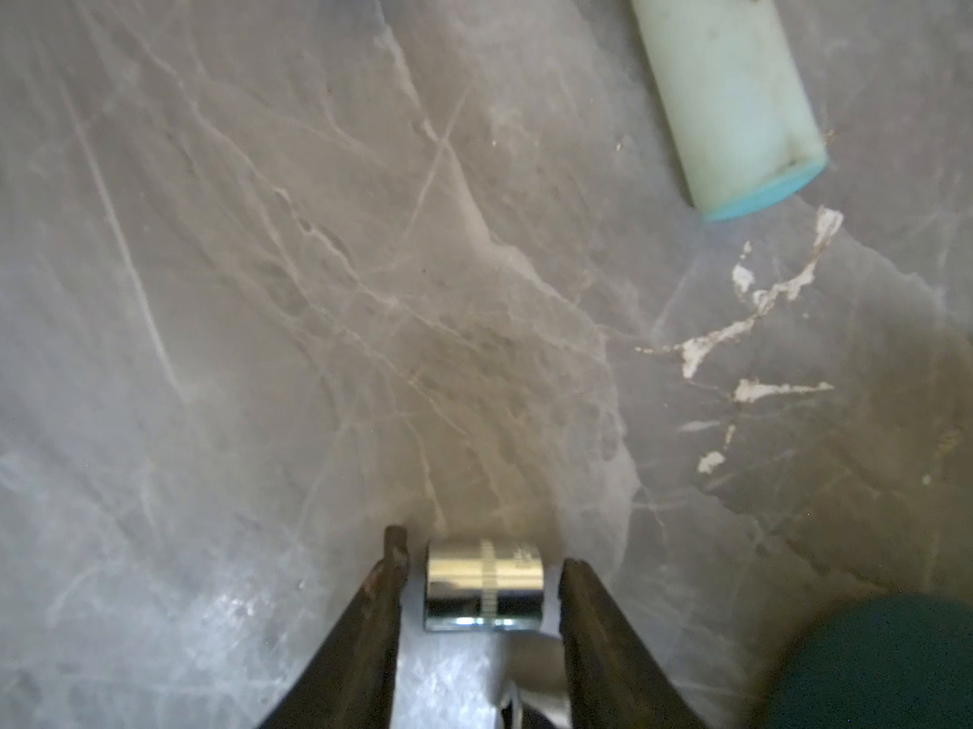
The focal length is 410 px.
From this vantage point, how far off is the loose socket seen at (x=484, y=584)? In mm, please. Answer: Somewhere near 90 mm.
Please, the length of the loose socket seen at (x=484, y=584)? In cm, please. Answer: Estimated 2.6 cm.
